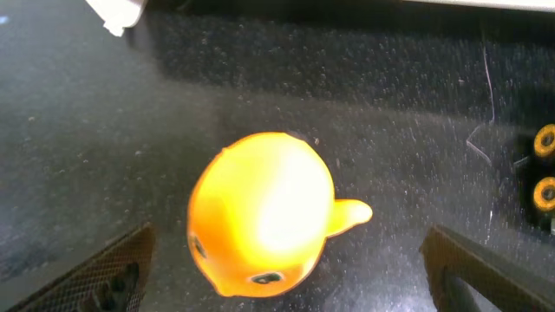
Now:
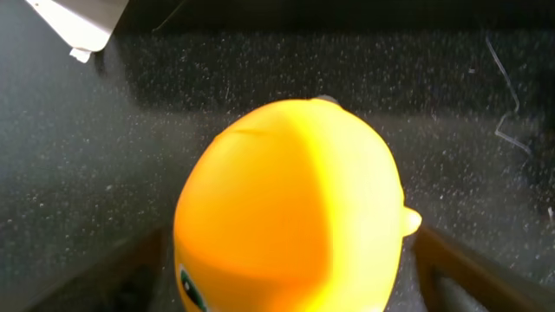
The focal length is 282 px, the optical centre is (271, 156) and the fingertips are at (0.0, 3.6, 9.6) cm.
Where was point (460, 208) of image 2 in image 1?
[419, 202]
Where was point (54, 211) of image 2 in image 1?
[95, 167]
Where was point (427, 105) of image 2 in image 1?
[412, 109]
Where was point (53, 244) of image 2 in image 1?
[95, 193]
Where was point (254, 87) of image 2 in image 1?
[264, 76]
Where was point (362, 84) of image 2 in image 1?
[360, 83]
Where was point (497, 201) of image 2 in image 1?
[451, 200]
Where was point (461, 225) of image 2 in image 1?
[416, 216]
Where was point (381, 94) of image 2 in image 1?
[374, 95]
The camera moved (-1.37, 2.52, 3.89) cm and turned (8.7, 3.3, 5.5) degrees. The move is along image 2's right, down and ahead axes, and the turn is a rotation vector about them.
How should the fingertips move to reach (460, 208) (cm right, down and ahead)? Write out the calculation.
Match in image 1: (419, 202)
Lens distortion: small
With the camera's turn undone = (419, 202) rotated by (-8.7, -3.3, -5.5) degrees = (409, 231)
Shift in x = 409 - 460 = -51 px
Pixels from centre = 409 - 271 = 138 px
Depth = (focal length · move right - pixels from centre · move ahead) / shift = (282 · (-1.37) - 138 · 3.89) / (-51) = (-386.34 - 536.82) / (-51) = -923.16 / (-51) = 18.1 cm
Right of the camera ≈ 12.3 cm
Down from the camera ≈ 3.4 cm
From the fingertips = (right, down, depth) - fingertips = (12.3, 3.4, 18.1) - (0.0, 3.6, 9.6) = (12.3, -0.2, 8.5) cm
Is that point where the fingertips would close? no
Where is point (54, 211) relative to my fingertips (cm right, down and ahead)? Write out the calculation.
Match in image 1: (95, 167)
Lens distortion: small
With the camera's turn undone = (95, 167) rotated by (-8.7, -3.3, -5.5) degrees = (71, 231)
Shift in y = 231 - 211 = 20 px
Pixels from centre = 231 - 156 = 75 px
Depth = (focal length · move down - pixels from centre · move ahead) / shift = (282 · 2.52 - 75 · 3.89) / 20 = (710.64 - 291.75) / 20 = 418.89 / 20 = 20.9 cm
Right of the camera ≈ -16.3 cm
Down from the camera ≈ 4.1 cm
From the fingertips = (right, down, depth) - fingertips = (-16.3, 4.1, 20.9) - (0.0, 3.6, 9.6) = (-16.3, 0.5, 11.3) cm
Is that point where the fingertips would close? no
